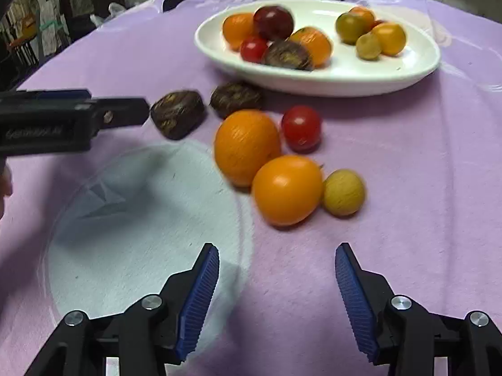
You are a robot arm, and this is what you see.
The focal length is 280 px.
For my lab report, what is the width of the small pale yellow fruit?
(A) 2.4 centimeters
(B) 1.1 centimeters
(A)
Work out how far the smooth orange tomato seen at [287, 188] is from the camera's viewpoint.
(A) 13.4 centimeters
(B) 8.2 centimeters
(A)
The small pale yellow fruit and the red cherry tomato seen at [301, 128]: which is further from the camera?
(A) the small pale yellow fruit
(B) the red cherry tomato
(B)
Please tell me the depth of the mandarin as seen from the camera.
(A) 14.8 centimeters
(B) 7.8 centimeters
(A)
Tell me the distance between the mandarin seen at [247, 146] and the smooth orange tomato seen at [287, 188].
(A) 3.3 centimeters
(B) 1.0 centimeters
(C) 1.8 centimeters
(A)
